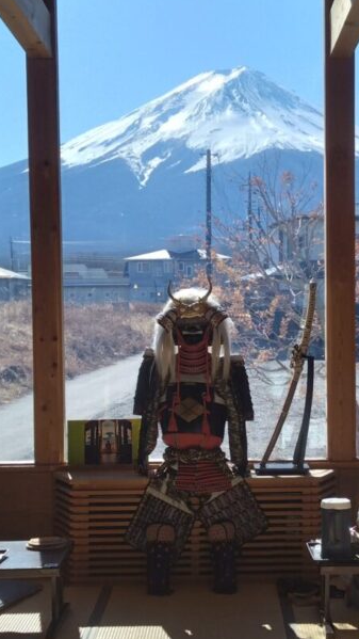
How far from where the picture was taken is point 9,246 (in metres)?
6.04

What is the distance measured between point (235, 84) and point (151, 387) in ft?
6.00

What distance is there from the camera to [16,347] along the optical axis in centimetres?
602

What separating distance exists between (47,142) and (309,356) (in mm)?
1858

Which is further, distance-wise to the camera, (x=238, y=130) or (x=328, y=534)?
(x=238, y=130)

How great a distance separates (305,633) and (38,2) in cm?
341

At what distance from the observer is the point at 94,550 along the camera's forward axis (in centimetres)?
555

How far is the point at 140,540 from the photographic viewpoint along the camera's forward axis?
205 inches

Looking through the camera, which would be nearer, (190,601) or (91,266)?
(190,601)

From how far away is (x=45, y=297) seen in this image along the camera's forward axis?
5978mm

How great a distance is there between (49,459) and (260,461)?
116cm

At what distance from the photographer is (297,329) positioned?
5.97 m

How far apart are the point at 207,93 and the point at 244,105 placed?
22cm

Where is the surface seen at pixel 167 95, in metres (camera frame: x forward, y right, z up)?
(6.07, -0.06, 1.24)

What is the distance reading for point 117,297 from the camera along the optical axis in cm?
609

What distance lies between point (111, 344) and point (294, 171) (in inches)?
55.5

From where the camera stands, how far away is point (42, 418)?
19.5 feet

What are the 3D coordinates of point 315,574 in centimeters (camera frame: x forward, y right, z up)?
(543, 70, -131)

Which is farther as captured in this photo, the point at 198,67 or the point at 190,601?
the point at 198,67

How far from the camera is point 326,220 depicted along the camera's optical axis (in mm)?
5890

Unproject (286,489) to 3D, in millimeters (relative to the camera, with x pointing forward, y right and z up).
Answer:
(5507, 551, -877)
